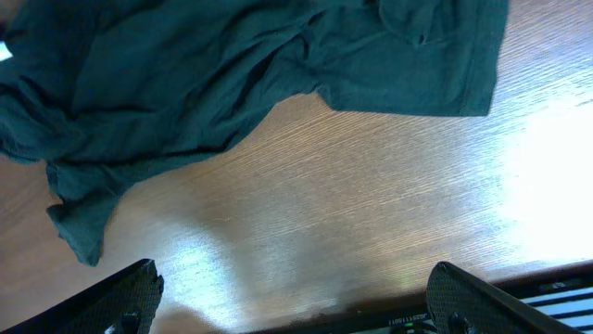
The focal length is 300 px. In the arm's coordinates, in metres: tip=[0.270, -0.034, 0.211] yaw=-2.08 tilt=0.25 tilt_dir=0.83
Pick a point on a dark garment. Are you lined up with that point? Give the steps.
Dark garment: pixel (143, 80)
Spot straight below the gripper: (348, 121)
Error right in the image ≈ -0.223 m
Error up in the image ≈ 0.035 m
Image right, in the arm's axes = (cos(yaw), sin(yaw)) = (cos(-2.08), sin(-2.08)) = (-0.487, -0.873)
Image up, in the arm's axes = (-sin(yaw), cos(yaw)) = (0.873, -0.487)
Move = error right * image right + error up * image up = -0.223 * (-0.487, -0.873) + 0.035 * (0.873, -0.487) = (0.139, 0.178) m
New position = tip + move = (0.270, -0.034) + (0.139, 0.178) = (0.409, 0.144) m
Distance to move = sqrt(0.139^2 + 0.178^2) = 0.226 m
Lined up (within 0.02 m)? 0.226 >= 0.02, so no
